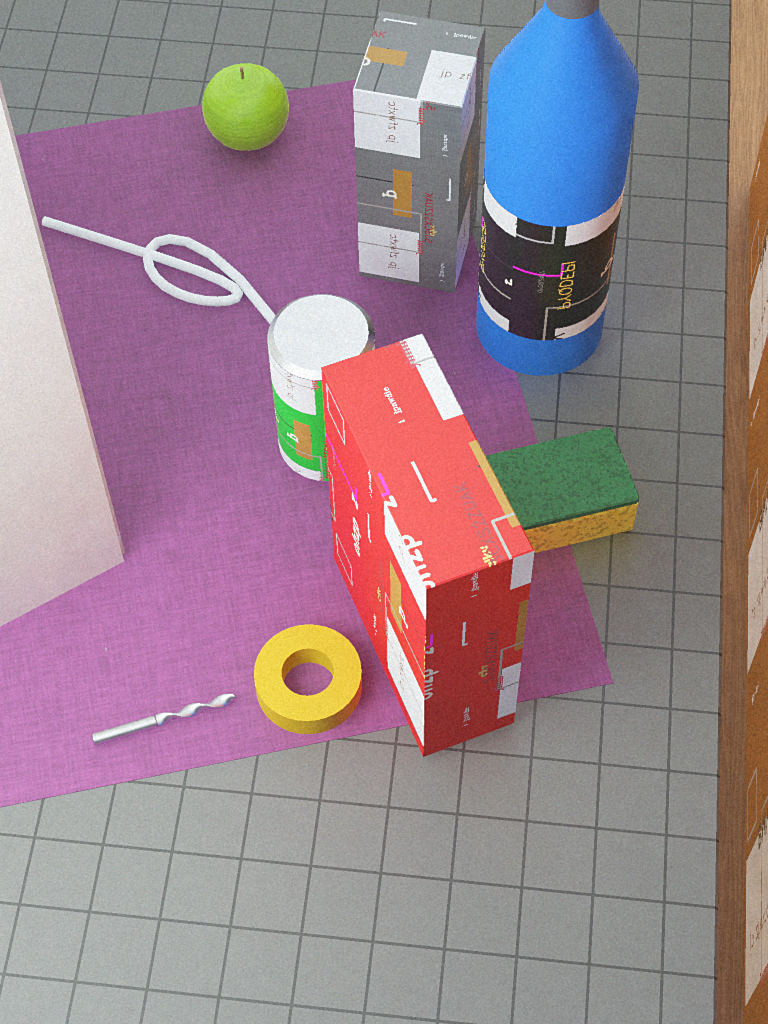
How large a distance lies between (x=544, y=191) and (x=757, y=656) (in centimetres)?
85.4

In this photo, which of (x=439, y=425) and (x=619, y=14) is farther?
(x=619, y=14)

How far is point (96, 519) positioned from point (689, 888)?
0.417 meters

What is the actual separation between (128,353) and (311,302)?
18.8 cm

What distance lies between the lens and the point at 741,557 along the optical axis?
6.405 ft

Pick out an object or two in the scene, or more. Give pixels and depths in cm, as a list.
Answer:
- can [298, 375]: 109.0 cm
- box [426, 543]: 92.2 cm

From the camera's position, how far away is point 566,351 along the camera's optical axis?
121.4 cm

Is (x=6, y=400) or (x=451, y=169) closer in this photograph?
(x=6, y=400)

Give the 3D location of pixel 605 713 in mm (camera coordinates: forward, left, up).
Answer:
(1101, -135, -123)

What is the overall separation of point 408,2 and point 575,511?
0.509 meters

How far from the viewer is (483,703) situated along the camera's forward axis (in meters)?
1.055

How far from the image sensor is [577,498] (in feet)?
3.725

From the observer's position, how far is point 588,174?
3.497 feet

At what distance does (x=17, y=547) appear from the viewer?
1.081 metres

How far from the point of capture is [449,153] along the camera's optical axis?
1152 millimetres

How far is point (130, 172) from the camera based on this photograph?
1335 millimetres

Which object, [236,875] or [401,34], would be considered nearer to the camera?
[236,875]

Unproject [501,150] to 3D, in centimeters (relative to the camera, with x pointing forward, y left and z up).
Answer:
(107.2, -7.0, 21.5)
